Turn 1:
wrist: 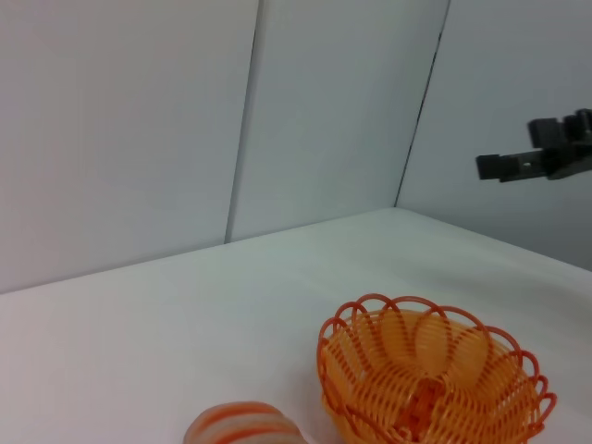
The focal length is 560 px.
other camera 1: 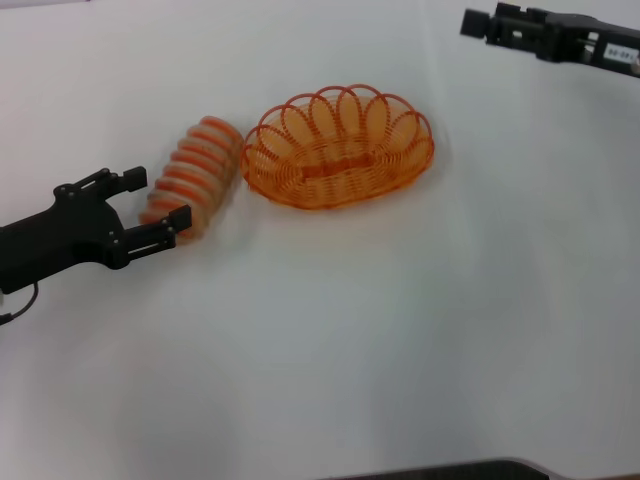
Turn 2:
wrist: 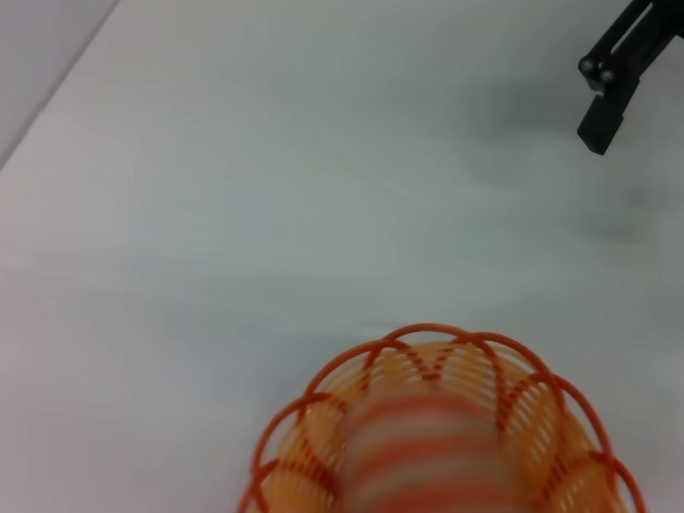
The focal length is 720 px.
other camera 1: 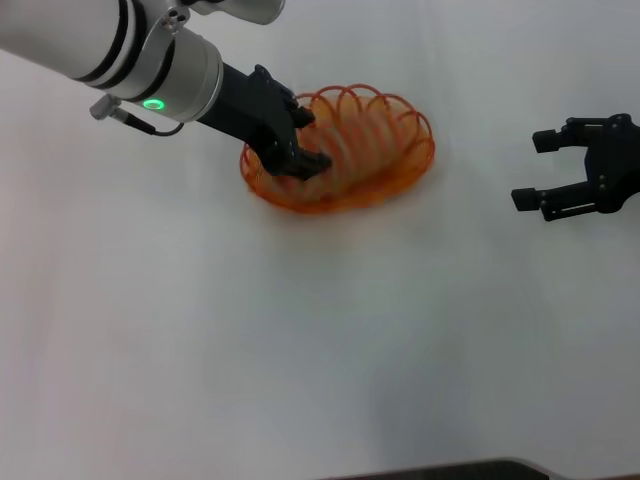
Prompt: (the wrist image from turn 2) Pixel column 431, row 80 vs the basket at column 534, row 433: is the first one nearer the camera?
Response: no

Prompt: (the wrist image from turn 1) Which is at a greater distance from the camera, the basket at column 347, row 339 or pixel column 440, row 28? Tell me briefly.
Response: The more distant is pixel column 440, row 28.

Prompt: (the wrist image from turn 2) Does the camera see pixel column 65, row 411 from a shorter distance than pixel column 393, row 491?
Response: no

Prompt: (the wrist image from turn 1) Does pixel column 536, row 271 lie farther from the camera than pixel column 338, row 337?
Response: yes

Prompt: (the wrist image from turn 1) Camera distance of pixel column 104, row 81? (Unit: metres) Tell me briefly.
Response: Approximately 0.427 m.

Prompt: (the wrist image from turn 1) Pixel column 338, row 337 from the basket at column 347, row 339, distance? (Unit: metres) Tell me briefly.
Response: roughly 0.011 m

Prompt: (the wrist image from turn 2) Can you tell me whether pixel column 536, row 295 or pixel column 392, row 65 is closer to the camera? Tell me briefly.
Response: Pixel column 536, row 295, it seems.

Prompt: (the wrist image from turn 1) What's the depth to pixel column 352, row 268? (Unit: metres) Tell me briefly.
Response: About 0.603 m from the camera.

